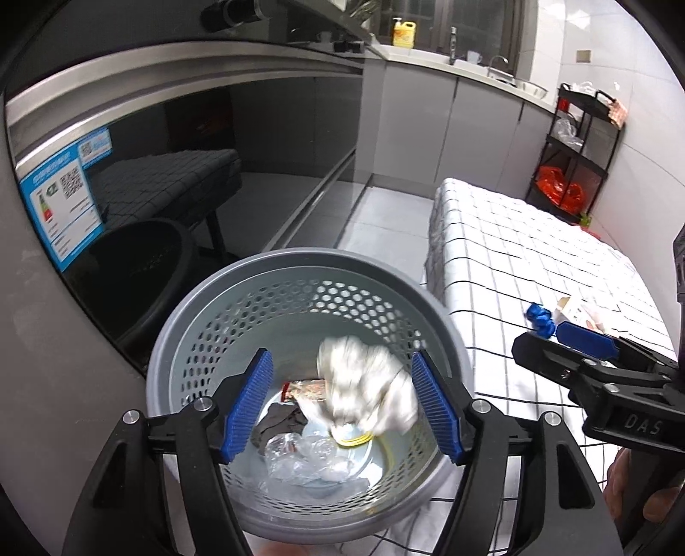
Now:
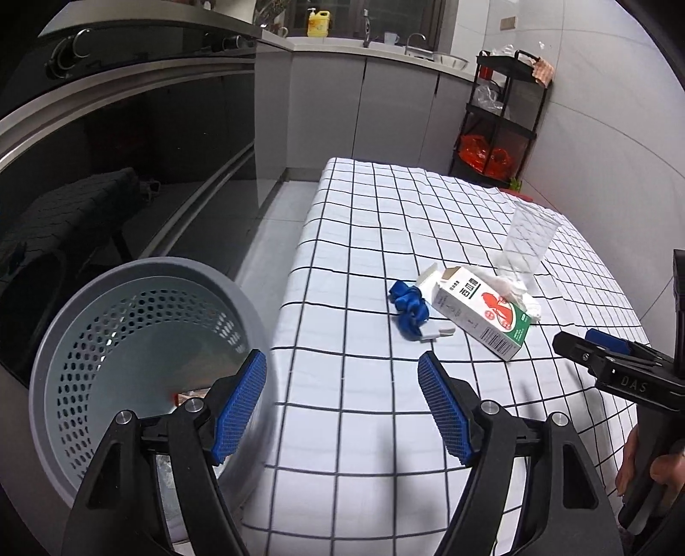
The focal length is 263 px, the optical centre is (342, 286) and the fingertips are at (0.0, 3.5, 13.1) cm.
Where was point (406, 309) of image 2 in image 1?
[544, 326]
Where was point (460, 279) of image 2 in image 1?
[571, 307]
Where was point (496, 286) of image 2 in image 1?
[593, 316]
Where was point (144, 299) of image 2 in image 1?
[299, 287]
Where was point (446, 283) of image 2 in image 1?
[563, 309]
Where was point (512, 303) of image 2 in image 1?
[602, 330]
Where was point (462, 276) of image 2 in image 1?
[572, 305]
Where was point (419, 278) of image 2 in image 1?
[542, 302]
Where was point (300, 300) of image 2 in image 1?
[469, 308]
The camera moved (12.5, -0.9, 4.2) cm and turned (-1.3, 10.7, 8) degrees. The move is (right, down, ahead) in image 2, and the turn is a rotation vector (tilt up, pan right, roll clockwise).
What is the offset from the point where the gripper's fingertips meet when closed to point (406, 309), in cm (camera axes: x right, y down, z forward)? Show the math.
In image 1: (544, 326)
Lens distortion: too large to triangulate
Depth by eye ≈ 21.8 cm
Right of the camera = (x - centre x) * depth / focal length = (406 - 342) * 21.8 / 263 = 5.3 cm
Down from the camera = (y - centre y) * depth / focal length = (309 - 286) * 21.8 / 263 = 1.9 cm
Offset = (right, down, depth) - fingertips = (5.3, 1.9, 21.8) - (0.0, 3.5, 13.1) = (5.3, -1.6, 8.7) cm
Between the fingers? no
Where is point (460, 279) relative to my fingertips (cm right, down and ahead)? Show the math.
In image 1: (571, 307)
Lens distortion: too large to triangulate
Depth by eye ≈ 24.6 cm
Right of the camera ≈ 11.8 cm
Down from the camera ≈ -0.8 cm
Offset = (right, down, depth) - fingertips = (11.8, -0.8, 24.6) - (0.0, 3.5, 13.1) = (11.8, -4.3, 11.5) cm
Between the fingers? no
